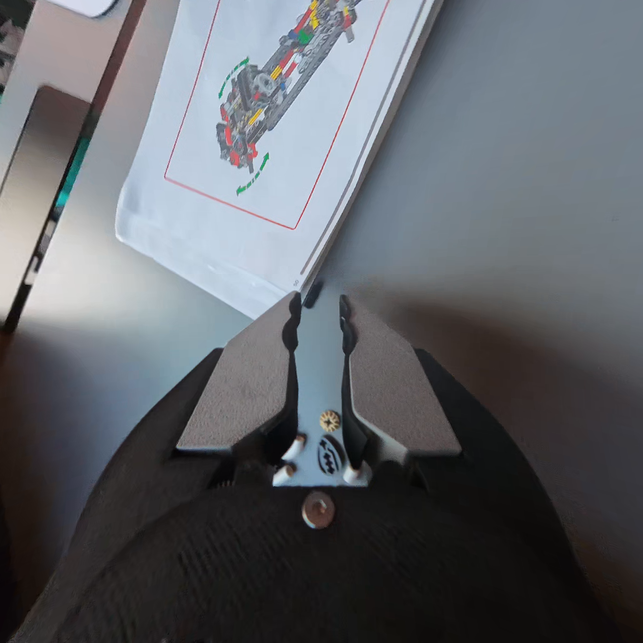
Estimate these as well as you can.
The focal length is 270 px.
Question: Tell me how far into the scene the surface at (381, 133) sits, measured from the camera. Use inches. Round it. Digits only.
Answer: 6

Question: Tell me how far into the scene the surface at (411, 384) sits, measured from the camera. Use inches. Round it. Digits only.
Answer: 3

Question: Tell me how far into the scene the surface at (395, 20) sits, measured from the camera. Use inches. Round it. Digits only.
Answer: 6

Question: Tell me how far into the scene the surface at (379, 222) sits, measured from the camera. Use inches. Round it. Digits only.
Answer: 7

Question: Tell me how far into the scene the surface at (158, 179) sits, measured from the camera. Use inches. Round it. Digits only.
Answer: 9

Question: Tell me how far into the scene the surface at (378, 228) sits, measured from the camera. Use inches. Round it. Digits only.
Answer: 7

